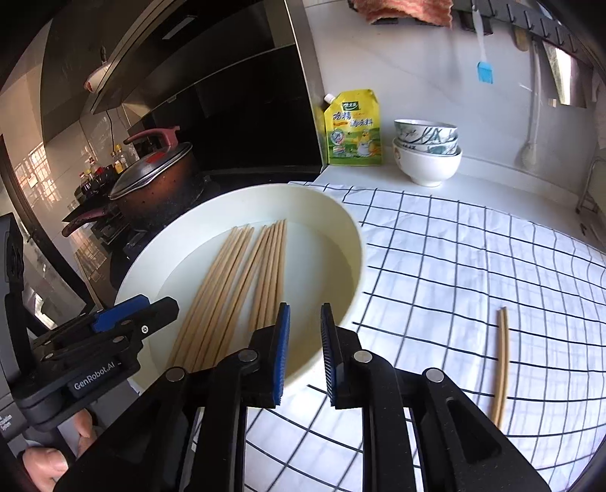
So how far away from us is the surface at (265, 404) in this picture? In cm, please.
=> 6.4
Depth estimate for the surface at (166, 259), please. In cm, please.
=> 30.1
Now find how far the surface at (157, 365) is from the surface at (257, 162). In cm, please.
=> 52.0
